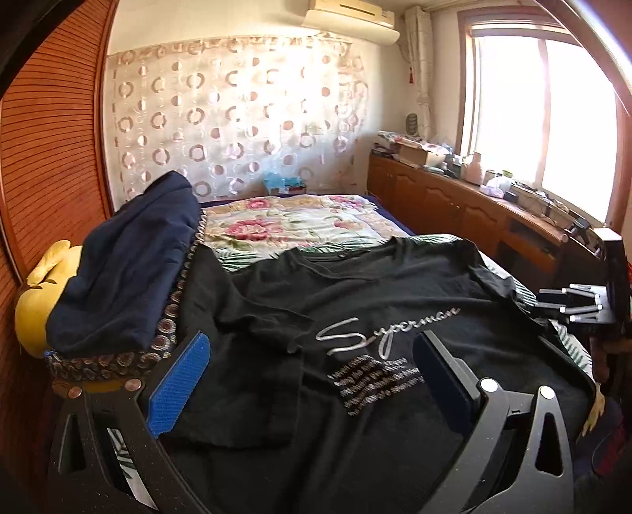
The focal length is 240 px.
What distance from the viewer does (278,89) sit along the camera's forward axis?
1499 millimetres

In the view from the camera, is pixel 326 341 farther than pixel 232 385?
Yes

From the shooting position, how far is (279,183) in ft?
5.910

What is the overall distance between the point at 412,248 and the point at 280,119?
1.730m

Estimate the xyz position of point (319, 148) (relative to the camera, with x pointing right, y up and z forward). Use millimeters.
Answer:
(80, 974, 1841)

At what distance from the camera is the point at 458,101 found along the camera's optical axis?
4.194ft

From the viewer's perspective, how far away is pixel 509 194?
106.5cm

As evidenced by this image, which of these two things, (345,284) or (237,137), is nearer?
(345,284)

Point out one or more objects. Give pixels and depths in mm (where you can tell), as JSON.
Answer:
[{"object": "wooden wardrobe", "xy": [51, 158]}, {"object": "cluttered wooden cabinet", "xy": [454, 197], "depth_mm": 1269}, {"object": "yellow plush toy", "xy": [35, 300]}, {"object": "floral bedspread", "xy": [292, 222], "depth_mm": 1112}, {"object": "navy garment", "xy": [126, 269], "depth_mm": 200}, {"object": "black T-shirt", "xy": [355, 293], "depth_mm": 290}]

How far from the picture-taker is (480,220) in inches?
43.91

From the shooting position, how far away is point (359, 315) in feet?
0.849

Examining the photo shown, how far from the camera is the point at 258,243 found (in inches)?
36.31

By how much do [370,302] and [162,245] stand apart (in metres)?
0.244

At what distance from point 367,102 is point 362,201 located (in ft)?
3.514

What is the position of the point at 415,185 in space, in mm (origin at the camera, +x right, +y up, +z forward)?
(758, 584, 1566)

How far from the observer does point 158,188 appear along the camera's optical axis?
274 mm

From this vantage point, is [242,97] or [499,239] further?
[242,97]

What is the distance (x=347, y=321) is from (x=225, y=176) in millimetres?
1824
